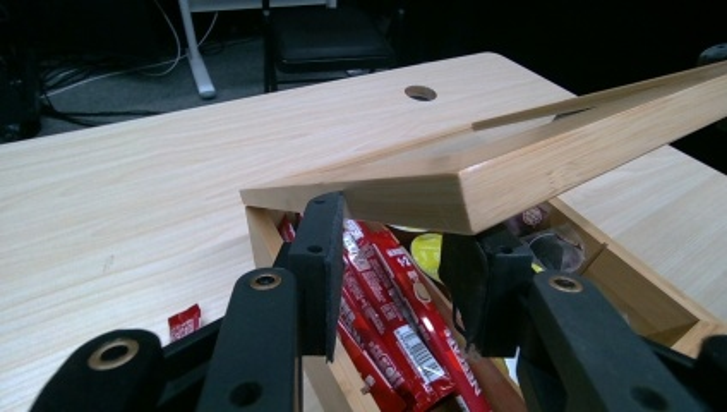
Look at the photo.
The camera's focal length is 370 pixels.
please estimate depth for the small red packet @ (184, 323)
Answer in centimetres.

26.5 centimeters

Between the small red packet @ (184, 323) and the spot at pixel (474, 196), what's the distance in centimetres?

25.5 centimeters

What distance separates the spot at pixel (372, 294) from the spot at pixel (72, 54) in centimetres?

230.2 centimeters

